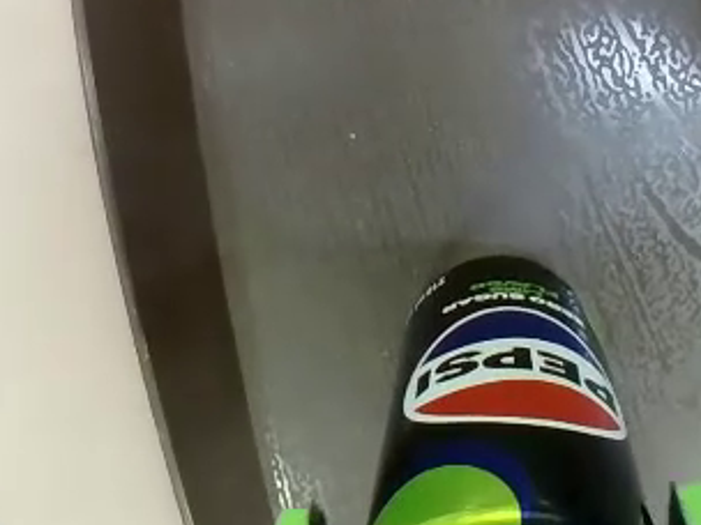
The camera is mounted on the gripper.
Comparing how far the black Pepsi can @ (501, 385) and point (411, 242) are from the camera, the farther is point (411, 242).
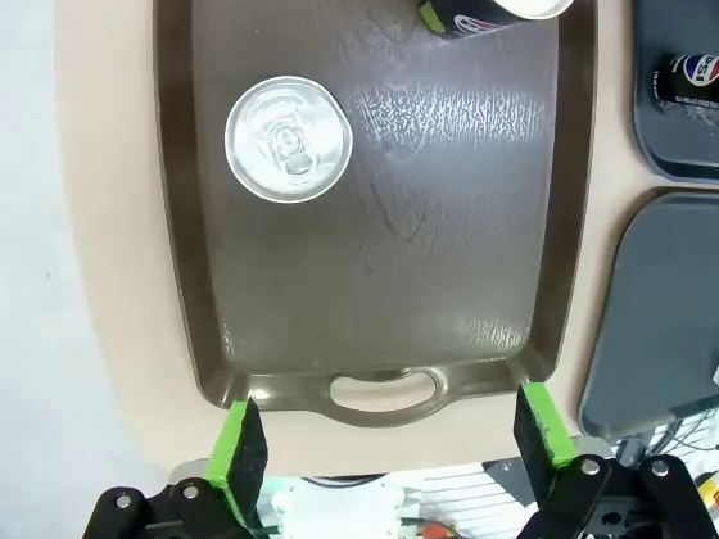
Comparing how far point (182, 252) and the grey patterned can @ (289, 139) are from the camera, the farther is point (182, 252).
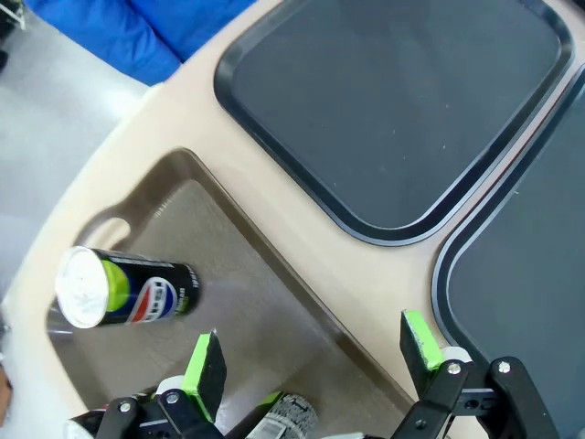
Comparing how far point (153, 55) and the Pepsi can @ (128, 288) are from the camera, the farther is point (153, 55).
